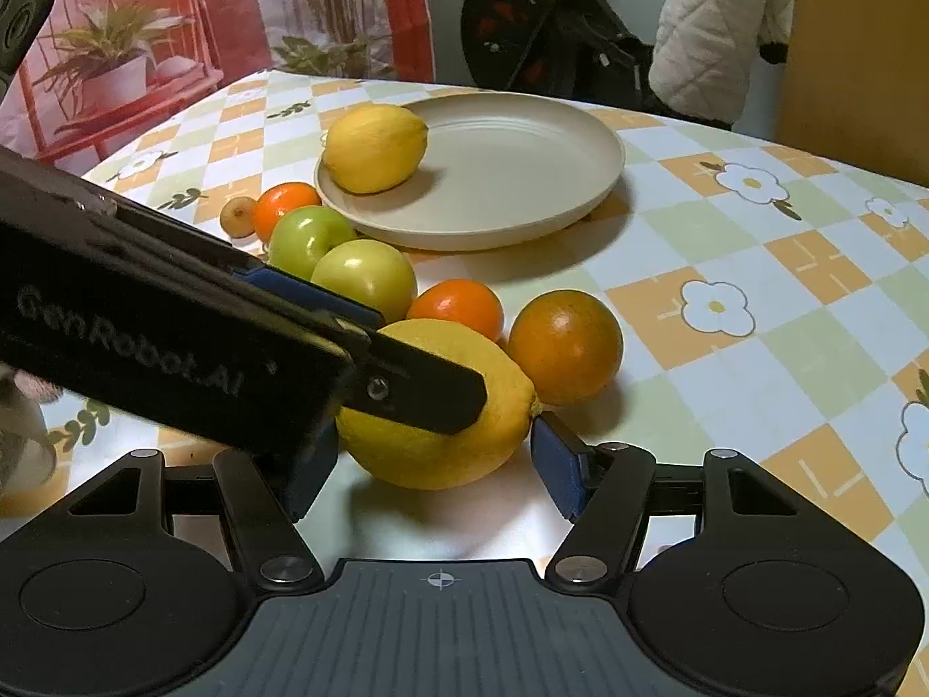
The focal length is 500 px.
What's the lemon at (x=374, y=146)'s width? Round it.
6 cm

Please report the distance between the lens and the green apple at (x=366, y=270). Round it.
20 cm

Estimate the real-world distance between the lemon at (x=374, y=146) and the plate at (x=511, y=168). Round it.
9 cm

